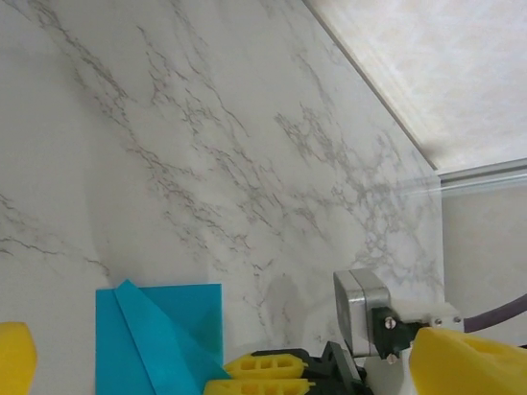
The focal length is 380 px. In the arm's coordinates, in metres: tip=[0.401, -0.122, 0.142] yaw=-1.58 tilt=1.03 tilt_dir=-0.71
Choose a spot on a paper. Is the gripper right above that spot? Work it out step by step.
Paper: pixel (153, 374)
Where the gripper would land: (28, 322)
Error right in the picture ~ 0.074 m
Error up in the picture ~ -0.031 m
Picture right, in the arm's axes = (cos(yaw), sin(yaw)) = (cos(-1.58), sin(-1.58)) = (-0.009, -1.000)
Picture up, in the arm's axes = (-sin(yaw), cos(yaw)) = (1.000, -0.009)
Move = error right * picture right + error up * picture up = 0.074 * (-0.009, -1.000) + (-0.031) * (1.000, -0.009) = (-0.032, -0.074) m
Target = tip + move = (0.401, -0.122) + (-0.032, -0.074) = (0.369, -0.196) m
Length of the move = sqrt((-0.032)**2 + (-0.074)**2) = 0.081 m
Lined up (within 0.02 m)? 0.081 >= 0.02, so no
